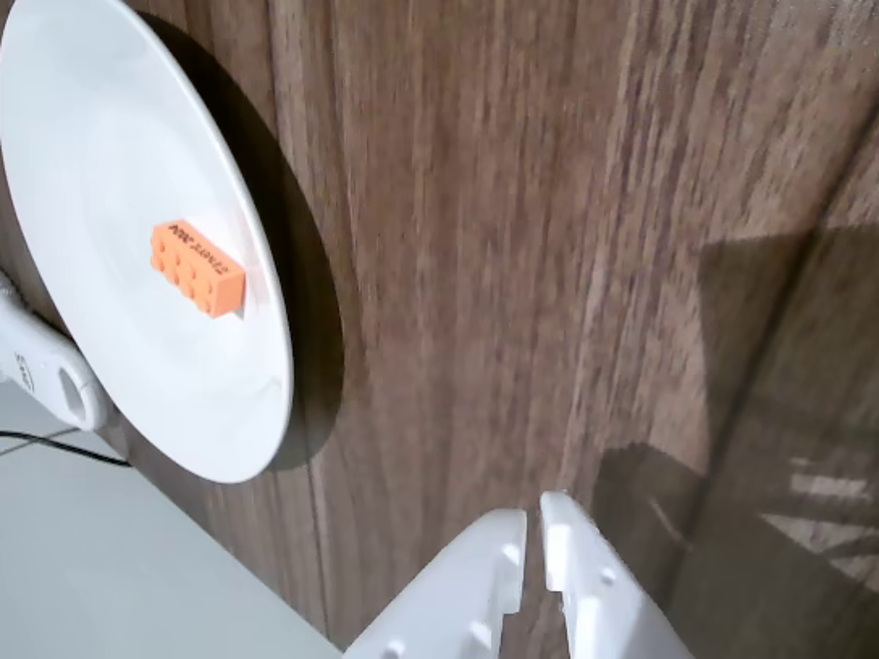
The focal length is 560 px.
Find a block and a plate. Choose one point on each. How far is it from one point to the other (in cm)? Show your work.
Block: pixel (196, 267), depth ≈ 19.4 cm
Plate: pixel (92, 126), depth ≈ 22.6 cm
Difference across the image ≈ 8.1 cm
Depth difference = 22.6 - 19.4 = 3.2 cm
Straight-line distance = √(difference across the image² + depth difference²) = √(8.1² + 3.2²) = 8.7 cm
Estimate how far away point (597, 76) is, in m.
0.108
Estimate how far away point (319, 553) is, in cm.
24.7
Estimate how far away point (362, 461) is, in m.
0.202
